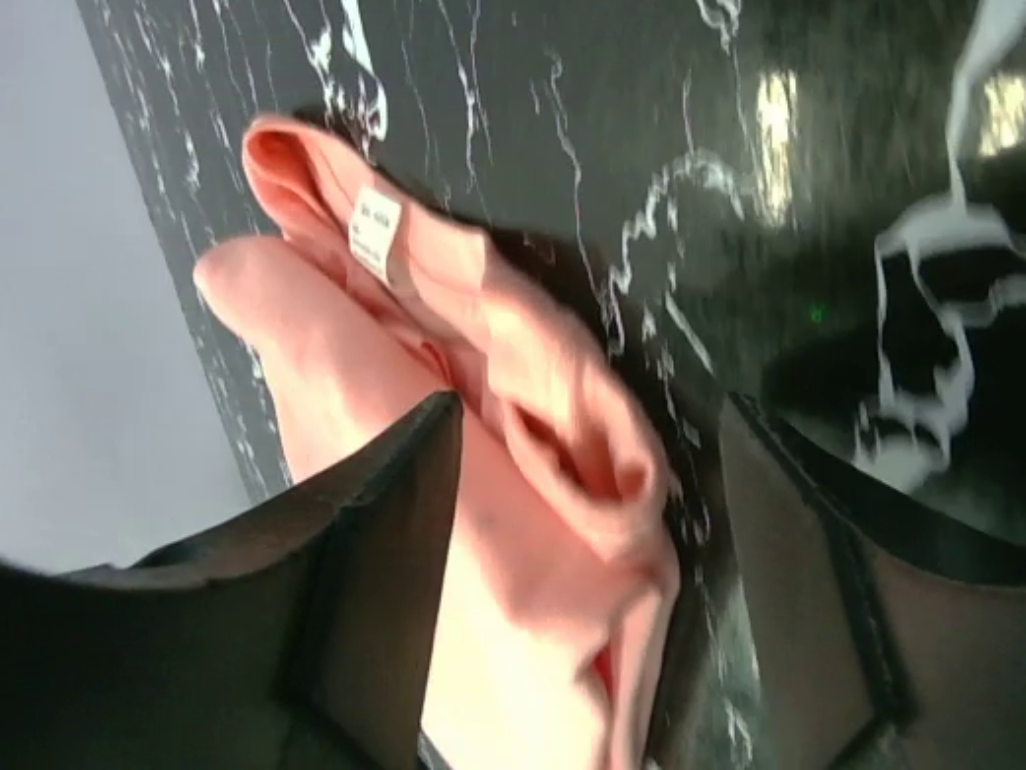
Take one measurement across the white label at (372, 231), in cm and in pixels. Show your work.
True size: about 2.4 cm
Edges: (367, 267), (379, 193)
Size in the image = sqrt((379 - 367)^2 + (267 - 193)^2) = 75 px
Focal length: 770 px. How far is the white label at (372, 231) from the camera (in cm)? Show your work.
Depth = focal length * true size / size in the image = 770 * 2.4 / 75 = 24.6 cm
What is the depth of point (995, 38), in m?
0.10
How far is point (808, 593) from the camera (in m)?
0.09
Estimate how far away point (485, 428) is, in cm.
21.9
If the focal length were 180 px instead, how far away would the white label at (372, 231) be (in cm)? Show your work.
Depth = focal length * true size / size in the image = 180 * 2.4 / 75 = 5.8 cm
